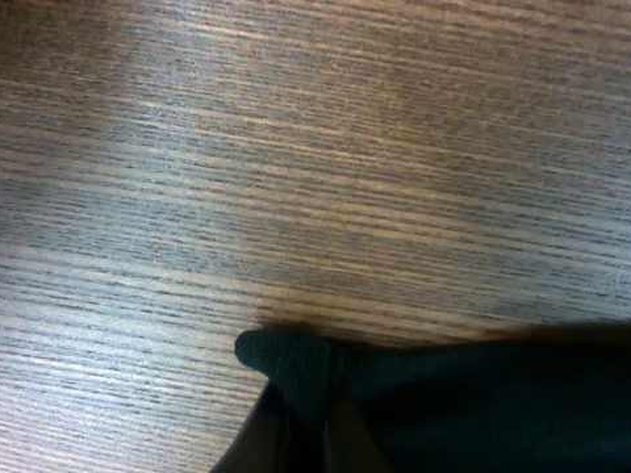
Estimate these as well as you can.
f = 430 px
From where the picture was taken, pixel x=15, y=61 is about 83 millimetres away.
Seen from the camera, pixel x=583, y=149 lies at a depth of 83 millimetres.
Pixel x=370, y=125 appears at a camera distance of 84 millimetres.
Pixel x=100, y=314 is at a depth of 97 millimetres.
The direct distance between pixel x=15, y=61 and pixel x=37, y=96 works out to 7 millimetres.
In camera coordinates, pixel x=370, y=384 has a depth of 96 millimetres.
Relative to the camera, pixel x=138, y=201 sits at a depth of 90 millimetres.
